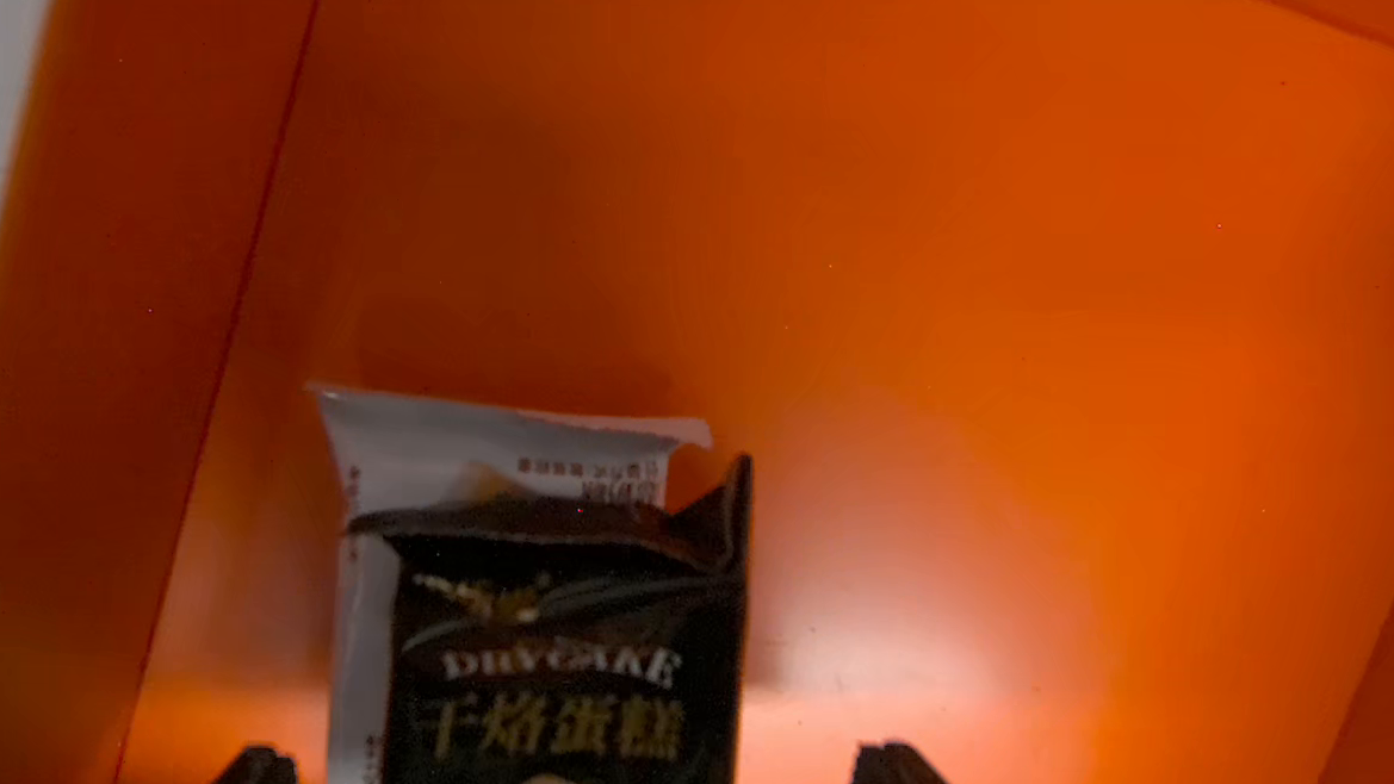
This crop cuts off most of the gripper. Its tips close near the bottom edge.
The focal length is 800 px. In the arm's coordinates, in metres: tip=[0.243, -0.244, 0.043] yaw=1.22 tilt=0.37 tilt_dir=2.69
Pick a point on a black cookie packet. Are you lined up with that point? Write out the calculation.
Black cookie packet: at (551, 776)
Spot straight below the gripper: (582, 777)
Gap right in the picture ≈ -0.003 m
Gap up in the picture ≈ 0.000 m
Picture right, in the arm's axes = (cos(yaw), sin(yaw)) = (cos(1.22), sin(1.22)) = (0.344, 0.939)
Picture up, in the arm's axes = (-sin(yaw), cos(yaw)) = (-0.939, 0.344)
Move = gap right * picture right + gap up * picture up = -0.003 * (0.344, 0.939) + 0.000 * (-0.939, 0.344) = (-0.001, -0.003) m
Goal = tip + move = (0.243, -0.244) + (-0.001, -0.003) = (0.242, -0.247) m
Distance to move = sqrt((-0.001)^2 + (-0.003)^2) = 0.003 m
Lined up (within 0.02 m)? 0.003 < 0.02, so yes
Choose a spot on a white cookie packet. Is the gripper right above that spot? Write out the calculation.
White cookie packet: at (401, 466)
Spot straight below the gripper: (582, 777)
Gap right in the picture ≈ -0.022 m
Gap up in the picture ≈ 0.031 m
Picture right, in the arm's axes = (cos(yaw), sin(yaw)) = (cos(1.22), sin(1.22)) = (0.344, 0.939)
Picture up, in the arm's axes = (-sin(yaw), cos(yaw)) = (-0.939, 0.344)
Move = gap right * picture right + gap up * picture up = -0.022 * (0.344, 0.939) + 0.031 * (-0.939, 0.344) = (-0.037, -0.010) m
Goal = tip + move = (0.243, -0.244) + (-0.037, -0.010) = (0.206, -0.254) m
Distance to move = sqrt((-0.037)^2 + (-0.010)^2) = 0.038 m
Lined up (within 0.02 m)? 0.038 >= 0.02, so no
